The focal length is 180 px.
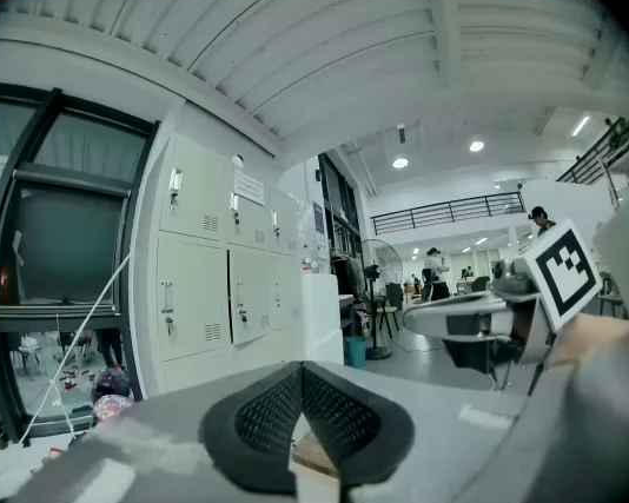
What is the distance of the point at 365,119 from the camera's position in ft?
4.773

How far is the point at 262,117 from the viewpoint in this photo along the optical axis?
5.127ft

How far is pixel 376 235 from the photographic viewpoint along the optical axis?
6.763m

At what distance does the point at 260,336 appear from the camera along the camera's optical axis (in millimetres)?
780

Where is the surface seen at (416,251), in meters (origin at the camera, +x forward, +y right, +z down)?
(6.056, 3.667, -0.056)

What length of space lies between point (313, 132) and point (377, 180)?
5.678 metres

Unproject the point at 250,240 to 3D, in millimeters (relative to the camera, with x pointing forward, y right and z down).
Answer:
(848, -317, -57)

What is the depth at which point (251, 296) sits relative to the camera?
78.6 cm

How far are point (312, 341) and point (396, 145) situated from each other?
6107mm

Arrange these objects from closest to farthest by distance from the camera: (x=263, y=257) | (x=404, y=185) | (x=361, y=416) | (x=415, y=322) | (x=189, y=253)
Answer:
(x=361, y=416)
(x=415, y=322)
(x=189, y=253)
(x=263, y=257)
(x=404, y=185)

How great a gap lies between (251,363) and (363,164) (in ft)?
20.382

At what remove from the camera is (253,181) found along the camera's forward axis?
93.7 centimetres

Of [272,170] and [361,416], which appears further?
[272,170]

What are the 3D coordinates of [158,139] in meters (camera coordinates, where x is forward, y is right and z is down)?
(0.893, -1.070, -0.838)

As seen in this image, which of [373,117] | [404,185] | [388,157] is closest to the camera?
[373,117]

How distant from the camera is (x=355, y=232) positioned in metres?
5.437

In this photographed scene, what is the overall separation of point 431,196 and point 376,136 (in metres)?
3.061

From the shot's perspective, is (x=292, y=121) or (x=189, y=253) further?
(x=292, y=121)

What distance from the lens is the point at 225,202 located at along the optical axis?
2.459 ft

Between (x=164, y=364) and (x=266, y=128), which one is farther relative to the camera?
(x=266, y=128)

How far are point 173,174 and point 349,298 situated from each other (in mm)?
2035

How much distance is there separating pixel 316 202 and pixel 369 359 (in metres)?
2.256

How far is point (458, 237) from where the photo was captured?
17.603 ft
